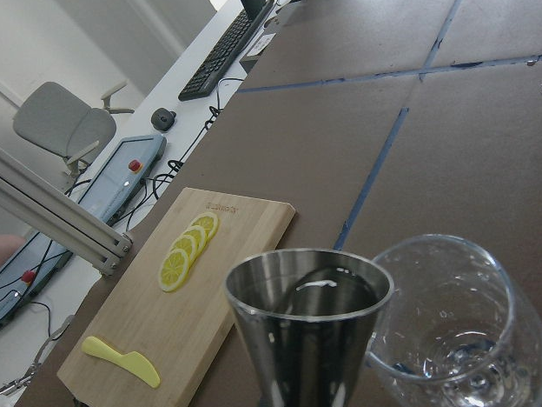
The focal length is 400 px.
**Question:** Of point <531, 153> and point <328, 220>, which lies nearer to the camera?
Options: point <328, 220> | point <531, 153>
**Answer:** point <531, 153>

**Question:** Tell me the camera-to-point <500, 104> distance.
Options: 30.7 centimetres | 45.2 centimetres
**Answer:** 45.2 centimetres

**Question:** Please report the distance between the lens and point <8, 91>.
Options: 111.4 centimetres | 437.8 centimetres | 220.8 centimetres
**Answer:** 220.8 centimetres

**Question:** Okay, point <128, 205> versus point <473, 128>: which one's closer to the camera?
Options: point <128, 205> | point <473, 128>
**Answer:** point <473, 128>

